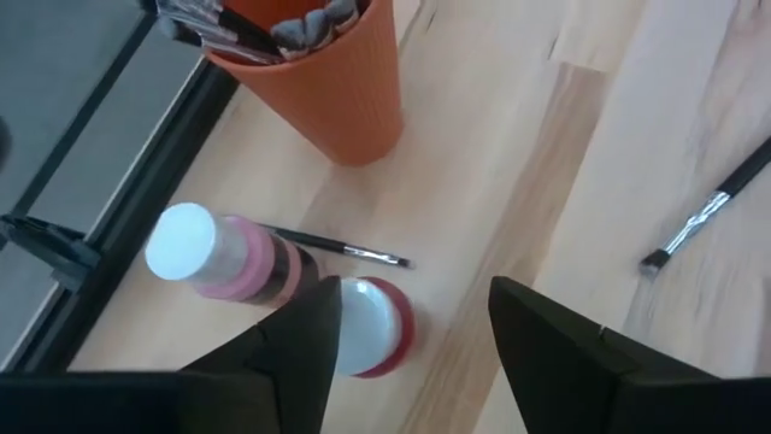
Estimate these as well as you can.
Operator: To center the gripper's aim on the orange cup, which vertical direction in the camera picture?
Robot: up
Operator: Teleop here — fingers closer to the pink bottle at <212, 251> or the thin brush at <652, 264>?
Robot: the pink bottle
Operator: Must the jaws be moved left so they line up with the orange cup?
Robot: yes
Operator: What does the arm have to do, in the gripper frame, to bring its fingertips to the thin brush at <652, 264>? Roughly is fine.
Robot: 116 mm to the right, then 28 mm down, then 71 mm forward
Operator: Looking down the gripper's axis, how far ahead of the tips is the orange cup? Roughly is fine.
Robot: approx. 66 mm
